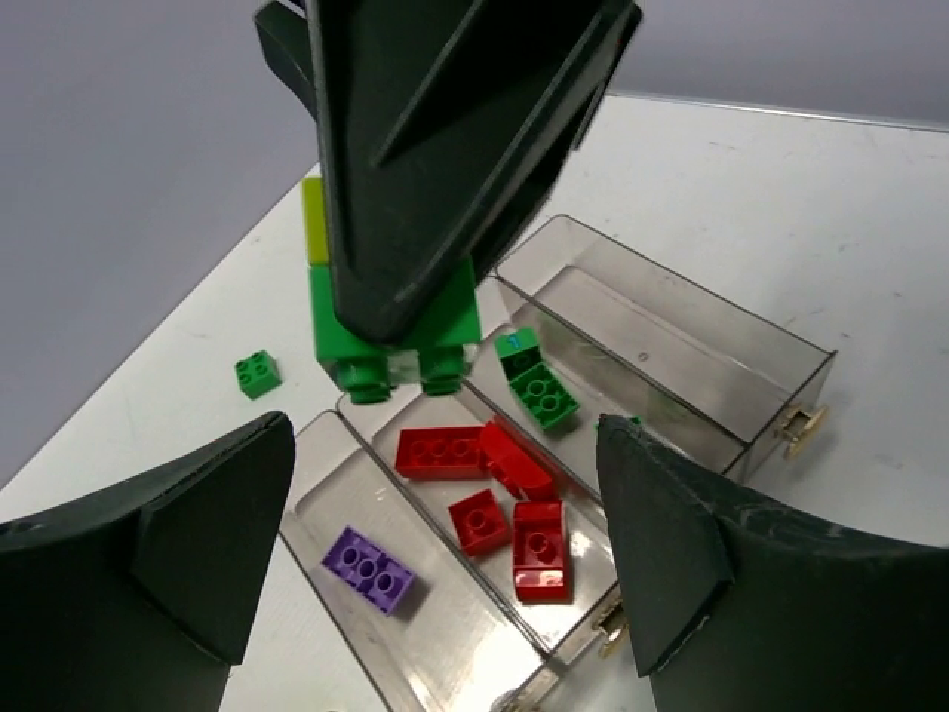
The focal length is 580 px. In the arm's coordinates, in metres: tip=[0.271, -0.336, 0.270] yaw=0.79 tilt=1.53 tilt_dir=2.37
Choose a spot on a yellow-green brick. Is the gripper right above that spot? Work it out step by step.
Yellow-green brick: pixel (315, 211)
Going straight down, the gripper lands at: (442, 427)
Error right in the image ≈ -0.008 m
Error up in the image ≈ 0.015 m
Image right, in the arm's axes = (cos(yaw), sin(yaw)) = (cos(0.79), sin(0.79)) = (0.704, 0.710)
Image up, in the arm's axes = (-sin(yaw), cos(yaw)) = (-0.710, 0.704)
Move = error right × image right + error up × image up = -0.008 × (0.704, 0.710) + 0.015 × (-0.710, 0.704) = (-0.016, 0.005) m
Target = tip + move = (0.271, -0.336) + (-0.016, 0.005) = (0.255, -0.331) m
Distance to move = √((-0.016)² + 0.005²) = 0.017 m
Lined up (within 0.02 m)? 0.017 < 0.02, so yes
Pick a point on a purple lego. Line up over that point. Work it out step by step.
Purple lego: pixel (371, 571)
Going straight down, the gripper lands at: (442, 427)
Error right in the image ≈ -0.126 m
Error up in the image ≈ 0.046 m (measured in the arm's xy plane; from this camera angle, the point appears below the landing spot)
Image right, in the arm's axes = (cos(yaw), sin(yaw)) = (cos(0.79), sin(0.79)) = (0.704, 0.710)
Image up, in the arm's axes = (-sin(yaw), cos(yaw)) = (-0.710, 0.704)
Move = error right × image right + error up × image up = -0.126 × (0.704, 0.710) + 0.046 × (-0.710, 0.704) = (-0.121, -0.057) m
Target = tip + move = (0.271, -0.336) + (-0.121, -0.057) = (0.150, -0.393) m
Distance to move = √((-0.121)² + (-0.057)²) = 0.134 m
Lined up to begin with (within 0.02 m)? 0.134 ≥ 0.02, so no
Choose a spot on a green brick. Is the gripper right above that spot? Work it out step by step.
Green brick: pixel (258, 377)
Going straight down, the gripper lands at: (442, 427)
Error right in the image ≈ -0.246 m
Error up in the image ≈ 0.220 m
Image right, in the arm's axes = (cos(yaw), sin(yaw)) = (cos(0.79), sin(0.79)) = (0.704, 0.710)
Image up, in the arm's axes = (-sin(yaw), cos(yaw)) = (-0.710, 0.704)
Move = error right × image right + error up × image up = -0.246 × (0.704, 0.710) + 0.220 × (-0.710, 0.704) = (-0.329, -0.020) m
Target = tip + move = (0.271, -0.336) + (-0.329, -0.020) = (-0.058, -0.356) m
Distance to move = √((-0.329)² + (-0.020)²) = 0.330 m
Lined up (within 0.02 m)? 0.330 ≥ 0.02, so no
